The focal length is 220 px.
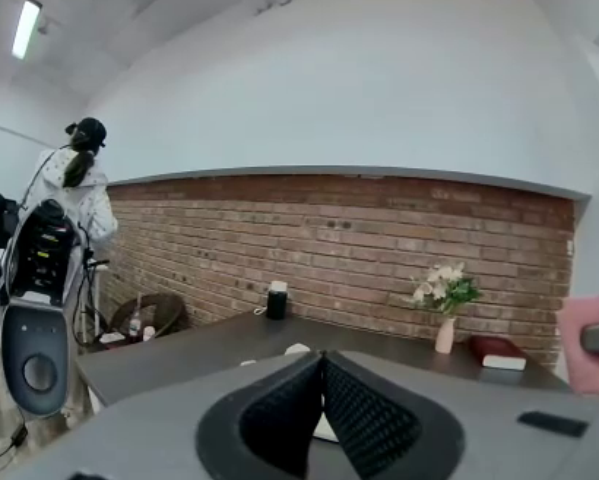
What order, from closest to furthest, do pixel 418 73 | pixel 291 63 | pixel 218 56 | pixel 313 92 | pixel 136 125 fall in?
pixel 418 73, pixel 313 92, pixel 291 63, pixel 218 56, pixel 136 125

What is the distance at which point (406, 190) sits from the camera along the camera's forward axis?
0.872 m

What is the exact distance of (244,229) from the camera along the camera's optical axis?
3.843 feet

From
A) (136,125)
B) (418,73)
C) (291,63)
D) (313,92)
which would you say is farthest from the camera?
(136,125)

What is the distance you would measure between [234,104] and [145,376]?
4.282 feet

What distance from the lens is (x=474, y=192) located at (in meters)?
0.757

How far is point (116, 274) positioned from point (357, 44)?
2461 mm

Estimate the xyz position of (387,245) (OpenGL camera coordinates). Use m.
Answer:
(0.374, -0.022, -0.884)

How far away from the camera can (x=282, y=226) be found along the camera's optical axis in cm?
108.4

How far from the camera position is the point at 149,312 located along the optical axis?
1.301 m

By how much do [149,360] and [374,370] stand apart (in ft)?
1.880

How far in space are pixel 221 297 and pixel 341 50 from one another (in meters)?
1.466

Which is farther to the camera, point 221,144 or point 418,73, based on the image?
point 221,144

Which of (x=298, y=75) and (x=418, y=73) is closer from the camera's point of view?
(x=418, y=73)

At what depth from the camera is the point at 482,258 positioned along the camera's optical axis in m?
0.723

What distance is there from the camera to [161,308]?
4.132 feet

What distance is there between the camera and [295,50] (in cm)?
101.7

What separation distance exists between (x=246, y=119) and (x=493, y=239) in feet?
4.312

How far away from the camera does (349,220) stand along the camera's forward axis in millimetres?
959

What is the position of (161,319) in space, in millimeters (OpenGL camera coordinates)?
(-871, -494, -1232)

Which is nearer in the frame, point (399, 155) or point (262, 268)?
point (399, 155)

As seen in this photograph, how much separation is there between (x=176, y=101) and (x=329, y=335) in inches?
72.86

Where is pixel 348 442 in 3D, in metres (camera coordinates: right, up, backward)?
(0.020, -0.089, -0.075)
